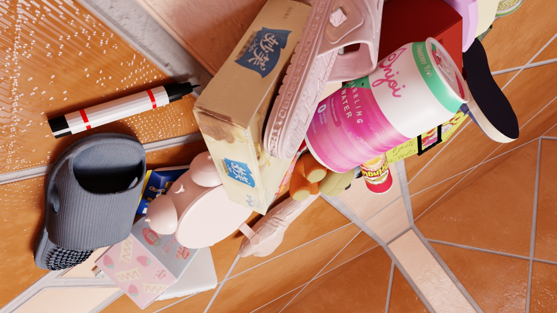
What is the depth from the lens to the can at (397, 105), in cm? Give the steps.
Edge pixels: (307, 145), (456, 66)
True size across the line of sight ≈ 18.5 cm
Apparent size = √((456 - 307)² + (145 - 66)²) = 169 px
Focal length ≈ 400 px
Depth = focal length × true size / apparent size = 400 × 18.5 / 169 = 43.8 cm
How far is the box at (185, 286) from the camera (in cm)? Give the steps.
Edge pixels: (94, 275), (211, 254)
True size across the line of sight ≈ 21.1 cm
Apparent size = √((211 - 94)² + (275 - 254)²) = 119 px
Depth = focal length × true size / apparent size = 400 × 21.1 / 119 = 70.9 cm
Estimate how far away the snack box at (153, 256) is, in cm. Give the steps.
Edge pixels: (173, 234), (120, 288)
True size across the line of sight ≈ 10.7 cm
Apparent size = √((173 - 120)² + (288 - 234)²) = 76 px
Depth = focal length × true size / apparent size = 400 × 10.7 / 76 = 56.3 cm
